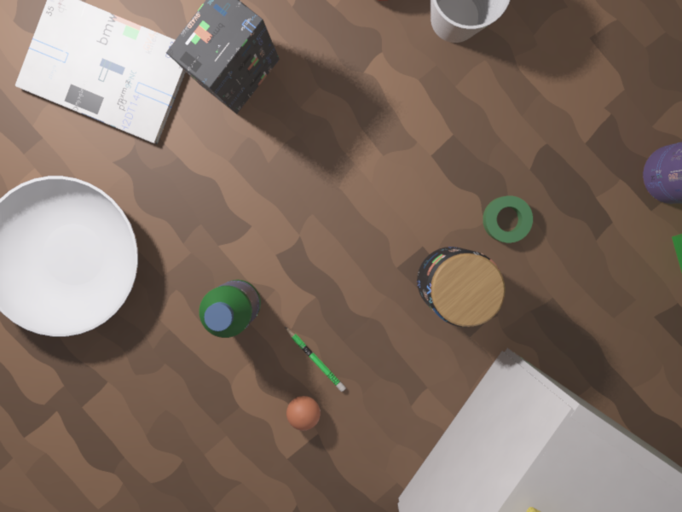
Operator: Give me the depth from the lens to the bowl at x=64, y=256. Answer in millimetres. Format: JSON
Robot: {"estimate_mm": 834}
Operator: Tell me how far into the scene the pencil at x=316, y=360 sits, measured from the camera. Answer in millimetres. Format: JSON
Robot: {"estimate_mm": 835}
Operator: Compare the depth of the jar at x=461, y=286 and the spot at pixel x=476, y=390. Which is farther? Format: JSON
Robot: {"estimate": "spot at pixel x=476, y=390"}
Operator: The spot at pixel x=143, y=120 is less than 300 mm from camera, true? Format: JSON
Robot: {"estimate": false}
